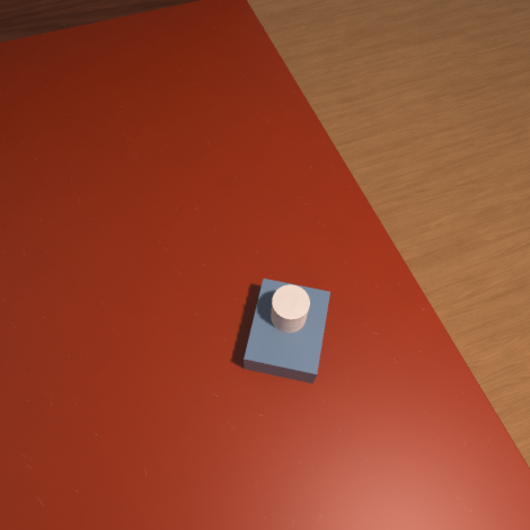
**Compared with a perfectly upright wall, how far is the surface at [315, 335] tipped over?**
90°.

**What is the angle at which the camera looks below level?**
62°.

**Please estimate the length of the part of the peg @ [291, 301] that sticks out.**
4 centimeters.

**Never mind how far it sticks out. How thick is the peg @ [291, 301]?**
4 centimeters.

